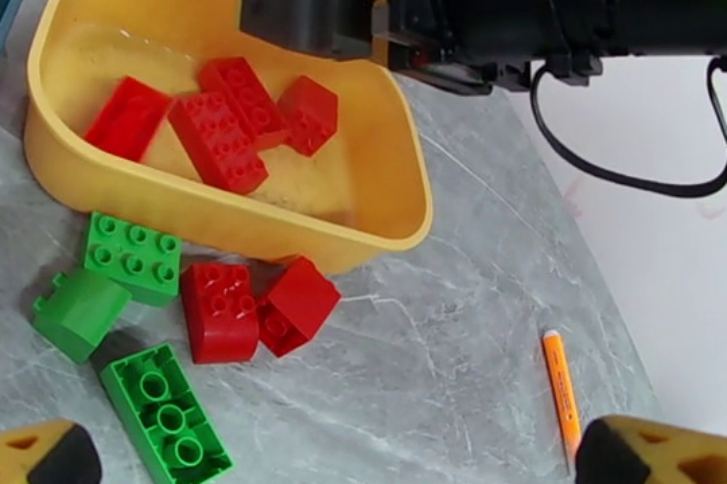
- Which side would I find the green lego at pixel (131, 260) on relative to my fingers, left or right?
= left
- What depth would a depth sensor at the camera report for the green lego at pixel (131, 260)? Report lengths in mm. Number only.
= 249
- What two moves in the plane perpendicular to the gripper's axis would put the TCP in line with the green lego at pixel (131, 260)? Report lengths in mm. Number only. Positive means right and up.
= (-99, -63)
